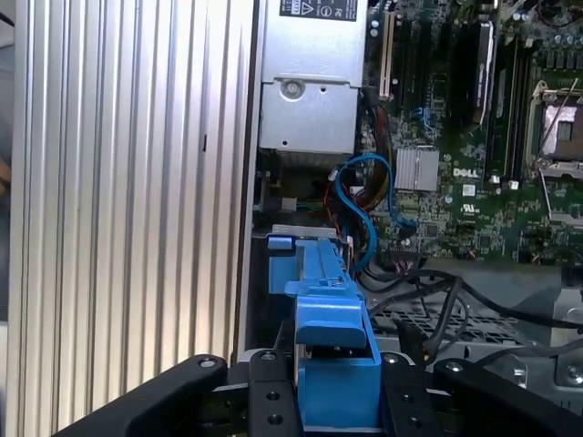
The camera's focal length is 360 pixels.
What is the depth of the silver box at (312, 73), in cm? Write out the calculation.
Physical size: about 8.5 cm
Endpoints: (307, 151), (316, 18)
Apparent size = sqrt((316 - 307)^2 + (151 - 18)^2) = 133 px
Depth = focal length * physical size / apparent size = 360 * 8.5 / 133 = 23.0 cm
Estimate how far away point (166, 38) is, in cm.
39.6
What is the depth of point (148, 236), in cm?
40.6
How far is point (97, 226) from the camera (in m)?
0.406
